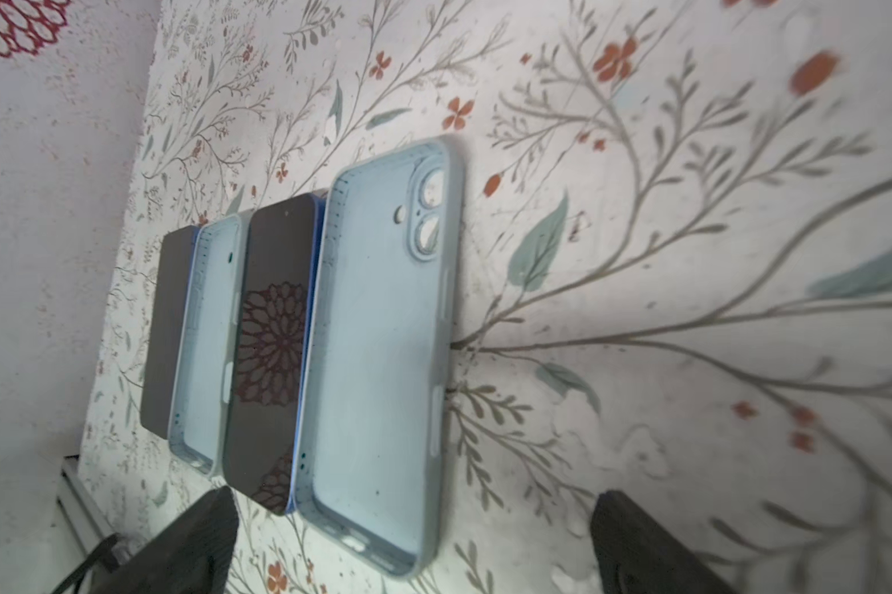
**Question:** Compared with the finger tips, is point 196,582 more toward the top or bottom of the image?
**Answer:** Bottom.

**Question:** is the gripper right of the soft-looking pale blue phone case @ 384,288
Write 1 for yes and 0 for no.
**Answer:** 1

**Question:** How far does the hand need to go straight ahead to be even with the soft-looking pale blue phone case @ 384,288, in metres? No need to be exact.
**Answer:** About 0.09 m.

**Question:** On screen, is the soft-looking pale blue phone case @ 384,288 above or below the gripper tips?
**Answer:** Above.

